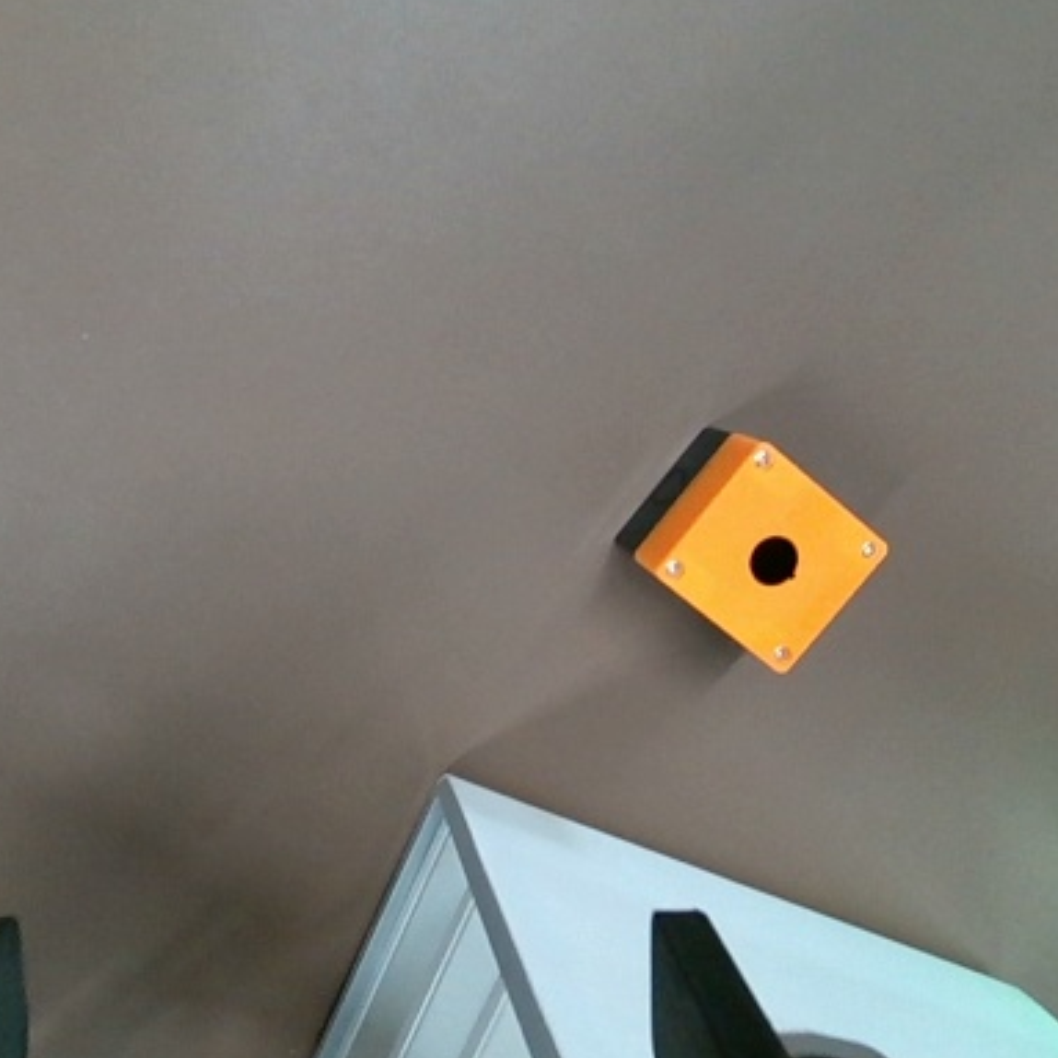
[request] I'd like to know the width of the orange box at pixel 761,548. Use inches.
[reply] ~3.4 inches.
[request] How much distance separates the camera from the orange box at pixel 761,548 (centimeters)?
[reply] ~45.8 centimeters.
